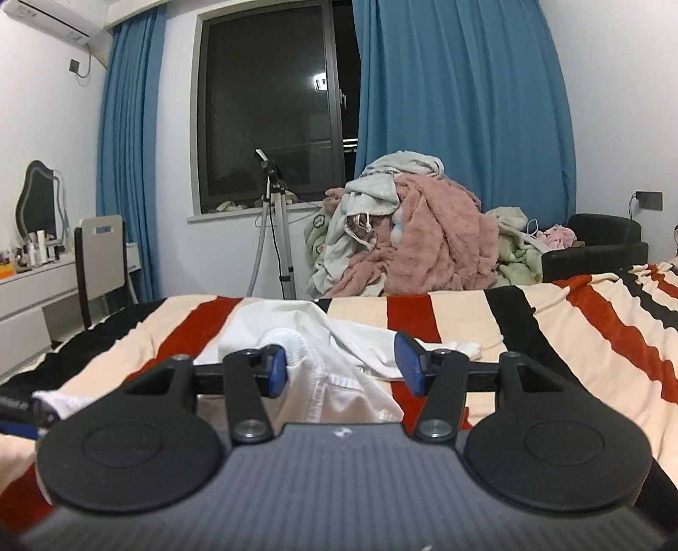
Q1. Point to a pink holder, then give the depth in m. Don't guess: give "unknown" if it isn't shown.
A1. unknown

Q2. Locate a chair and estimate the distance from the camera (m). Don't guess: give "unknown" if it isn't shown.
A2. (104, 262), 1.11 m

Q3. Point to the tripod stand. Don't guess: give "unknown" if it isn't shown.
A3. (278, 237)

